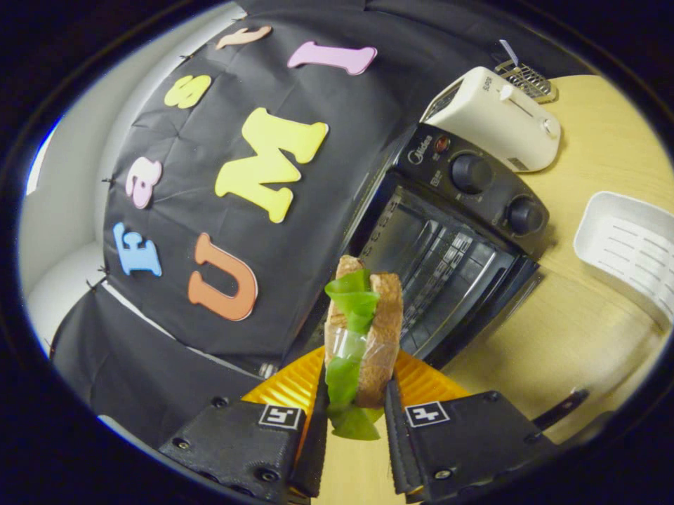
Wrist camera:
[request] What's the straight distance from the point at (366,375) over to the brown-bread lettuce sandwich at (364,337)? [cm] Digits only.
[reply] 2.1
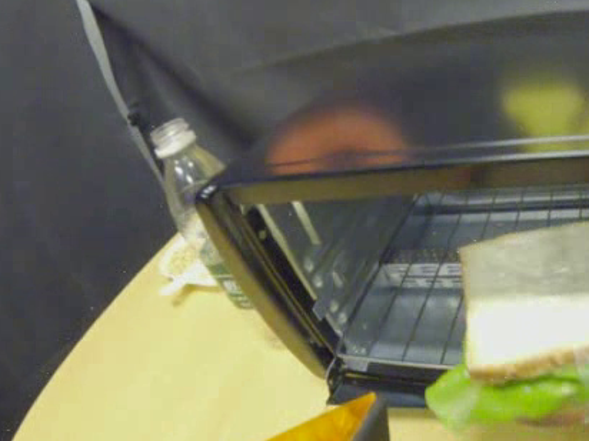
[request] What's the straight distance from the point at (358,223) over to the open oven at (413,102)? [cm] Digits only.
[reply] 9.9
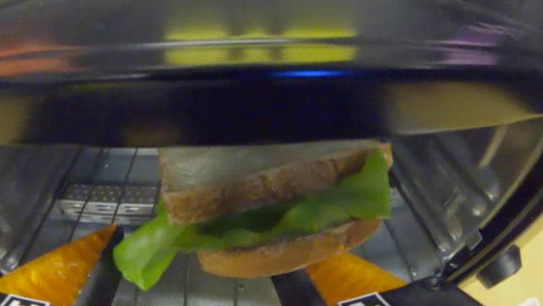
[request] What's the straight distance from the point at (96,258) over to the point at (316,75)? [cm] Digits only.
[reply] 11.2
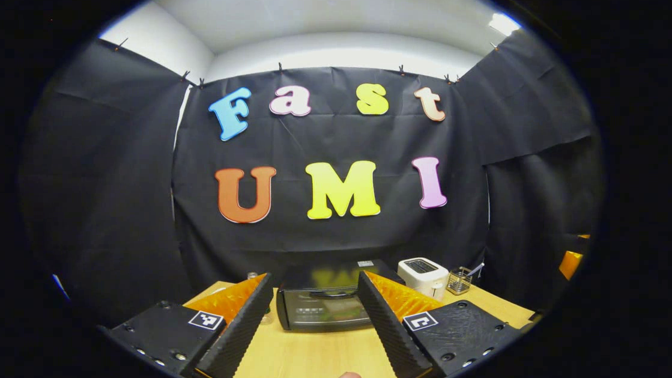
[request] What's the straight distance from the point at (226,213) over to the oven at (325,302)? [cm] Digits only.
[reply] 68.2
